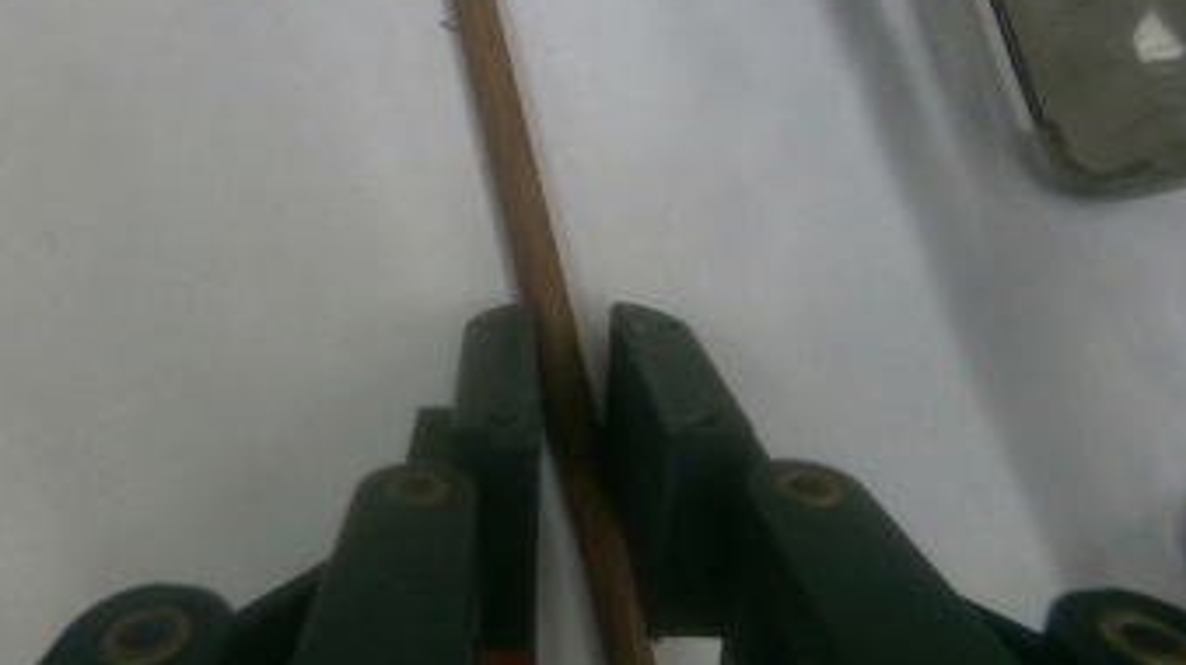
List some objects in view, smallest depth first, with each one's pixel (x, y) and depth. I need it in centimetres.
round metal object: [806, 488]; 7.0 cm
round metal object: [418, 488]; 7.2 cm

